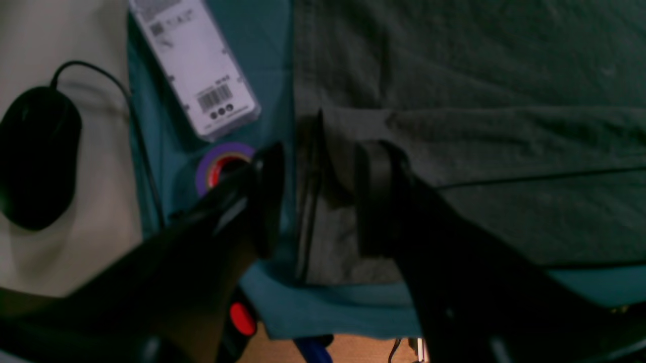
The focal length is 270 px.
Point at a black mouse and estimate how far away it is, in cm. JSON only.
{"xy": [35, 151], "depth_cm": 19.8}
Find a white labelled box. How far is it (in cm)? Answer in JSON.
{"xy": [197, 66], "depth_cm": 19.0}
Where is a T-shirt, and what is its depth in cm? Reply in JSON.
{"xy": [479, 101], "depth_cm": 19.4}
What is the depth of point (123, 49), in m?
0.211
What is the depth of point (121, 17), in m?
0.212
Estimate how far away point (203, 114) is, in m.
0.190
